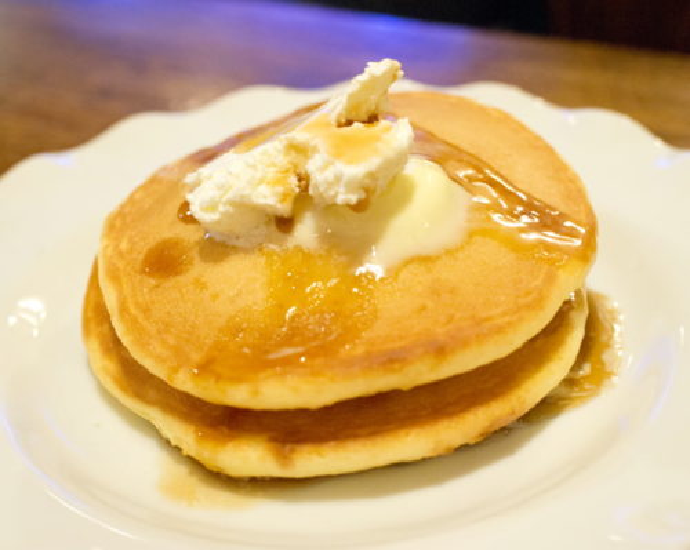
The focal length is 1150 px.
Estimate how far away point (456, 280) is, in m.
0.295
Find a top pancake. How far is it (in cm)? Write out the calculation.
Pixel: (322, 295)
Edge pixels: (115, 324), (591, 241)
Size in pixels = √((591 - 115)² + (324 - 241)²) = 483 px
Real size ≈ 12.4 cm
Depth = focal length × real size / size in pixels = 1150 × 12.4 / 483 = 29.5 cm
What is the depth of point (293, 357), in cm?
28.3
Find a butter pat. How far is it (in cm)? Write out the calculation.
Pixel: (307, 164)
Edge pixels: (199, 219), (406, 120)
Size in pixels = √((406 - 199)² + (219 - 120)²) = 229 px
Real size ≈ 6.0 cm
Depth = focal length × real size / size in pixels = 1150 × 6.0 / 229 = 30.1 cm
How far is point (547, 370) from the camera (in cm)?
29.9
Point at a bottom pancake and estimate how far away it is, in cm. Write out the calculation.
Pixel: (340, 422)
Edge pixels: (120, 401), (563, 377)
Size in pixels = √((563 - 120)² + (401 - 377)²) = 444 px
Real size ≈ 11.3 cm
Depth = focal length × real size / size in pixels = 1150 × 11.3 / 444 = 29.3 cm
